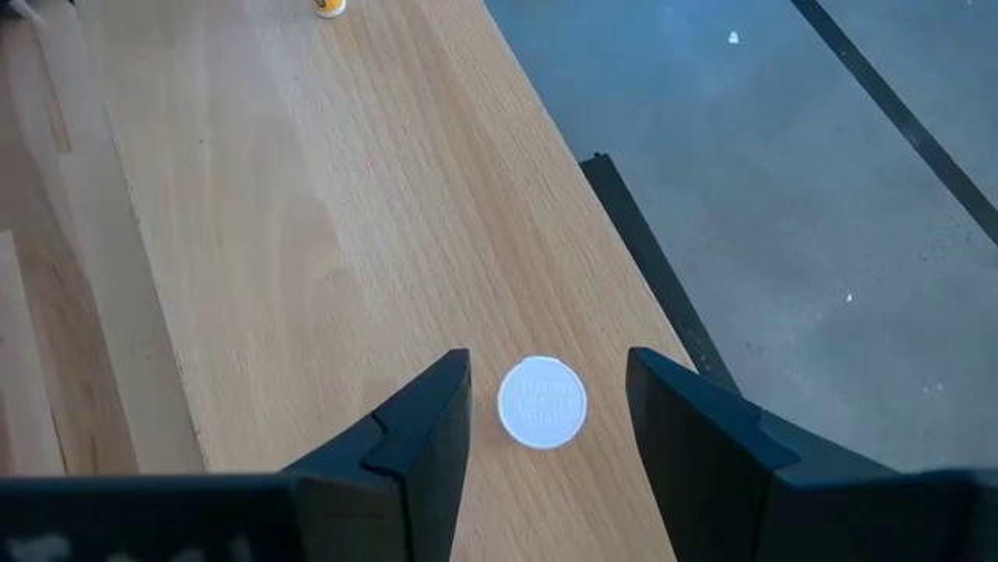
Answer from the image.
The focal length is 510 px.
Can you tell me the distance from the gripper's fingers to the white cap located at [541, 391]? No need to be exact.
Approximately 4 cm
